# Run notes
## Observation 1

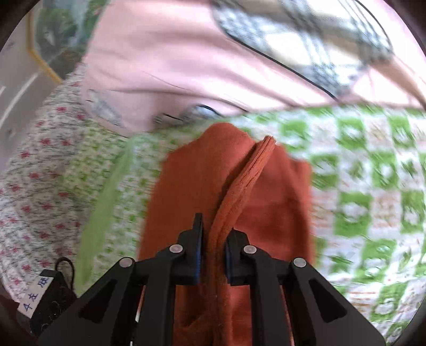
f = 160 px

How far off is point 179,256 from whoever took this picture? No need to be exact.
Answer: About 3 inches
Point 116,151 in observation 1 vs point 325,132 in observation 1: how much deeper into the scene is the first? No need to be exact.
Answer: About 16 inches
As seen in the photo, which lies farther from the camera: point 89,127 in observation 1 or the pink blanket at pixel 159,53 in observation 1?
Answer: Point 89,127 in observation 1
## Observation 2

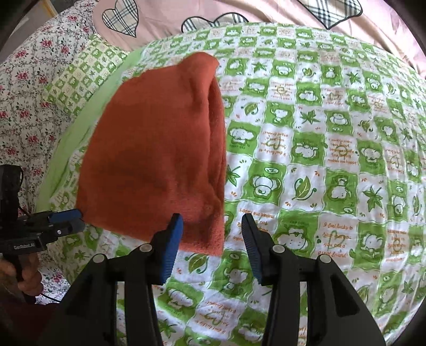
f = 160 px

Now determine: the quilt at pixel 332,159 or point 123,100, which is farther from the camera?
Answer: Point 123,100
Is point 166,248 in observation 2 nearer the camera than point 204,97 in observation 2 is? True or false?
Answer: True
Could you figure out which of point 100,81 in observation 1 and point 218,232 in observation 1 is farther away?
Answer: Point 100,81 in observation 1
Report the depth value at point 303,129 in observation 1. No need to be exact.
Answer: About 7 inches
